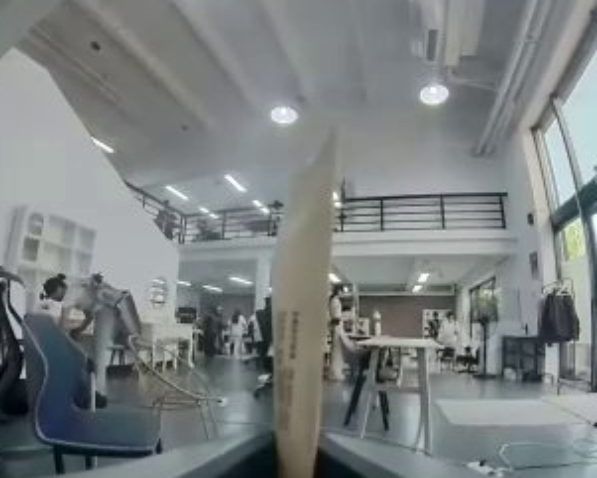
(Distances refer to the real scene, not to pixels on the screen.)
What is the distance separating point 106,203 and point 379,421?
4285mm

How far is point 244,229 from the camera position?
7364mm

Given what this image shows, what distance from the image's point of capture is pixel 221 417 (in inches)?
90.85

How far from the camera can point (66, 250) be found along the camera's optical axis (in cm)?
304.5

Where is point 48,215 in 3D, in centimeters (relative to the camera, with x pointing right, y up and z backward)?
(-279.4, 36.0, -280.4)

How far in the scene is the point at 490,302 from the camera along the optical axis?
5.202 meters

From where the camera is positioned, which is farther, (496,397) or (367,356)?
(496,397)

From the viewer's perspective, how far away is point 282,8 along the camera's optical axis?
456.8cm

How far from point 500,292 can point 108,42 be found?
903.9cm

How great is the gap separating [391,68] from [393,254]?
11.967ft

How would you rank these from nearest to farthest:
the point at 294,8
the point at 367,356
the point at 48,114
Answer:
1. the point at 367,356
2. the point at 48,114
3. the point at 294,8

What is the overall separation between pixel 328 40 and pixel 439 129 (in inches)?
118.44

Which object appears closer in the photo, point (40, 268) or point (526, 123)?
point (40, 268)

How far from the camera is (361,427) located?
1839mm

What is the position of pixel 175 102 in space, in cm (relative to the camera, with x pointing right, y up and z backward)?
(-281.5, 324.7, -652.2)

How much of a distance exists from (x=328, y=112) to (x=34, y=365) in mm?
6988

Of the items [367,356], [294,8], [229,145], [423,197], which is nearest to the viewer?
[367,356]

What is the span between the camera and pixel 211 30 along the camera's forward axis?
488.4 cm

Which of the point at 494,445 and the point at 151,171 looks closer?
the point at 494,445

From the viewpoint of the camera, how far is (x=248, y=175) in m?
7.605

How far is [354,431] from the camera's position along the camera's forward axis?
2035 mm

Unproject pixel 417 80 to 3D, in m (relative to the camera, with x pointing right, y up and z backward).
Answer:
(2.337, 3.212, -5.541)

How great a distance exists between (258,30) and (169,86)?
2.193 meters
